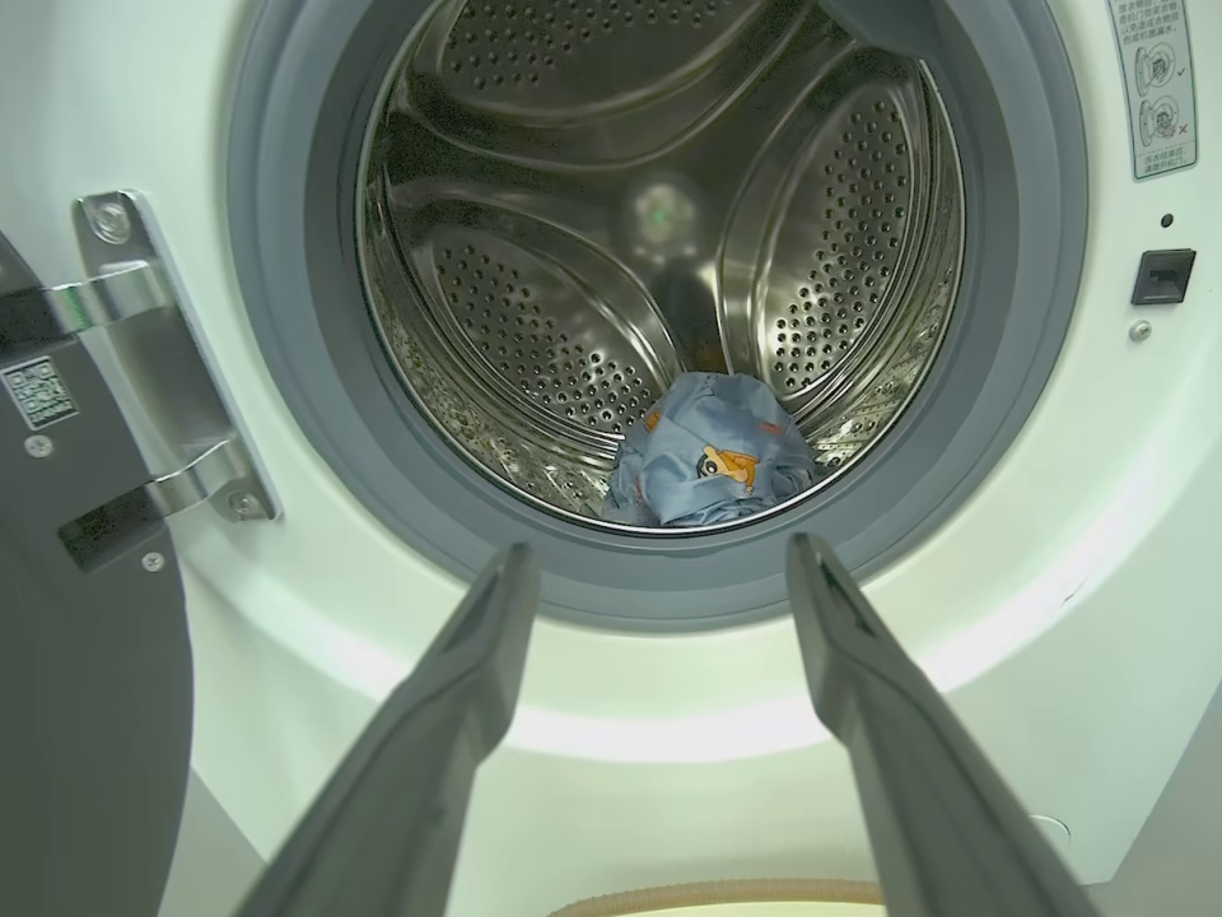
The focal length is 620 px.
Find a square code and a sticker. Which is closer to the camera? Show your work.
Square code: pixel (37, 391), depth ≈ 17.9 cm
Sticker: pixel (1153, 82), depth ≈ 20.1 cm
Compare the depths: 17.9 < 20.1
Answer: square code
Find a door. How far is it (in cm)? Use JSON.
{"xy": [21, 662], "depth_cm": 17.4}
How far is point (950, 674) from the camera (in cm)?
30.9
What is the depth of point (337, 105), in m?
0.203
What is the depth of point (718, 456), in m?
0.387
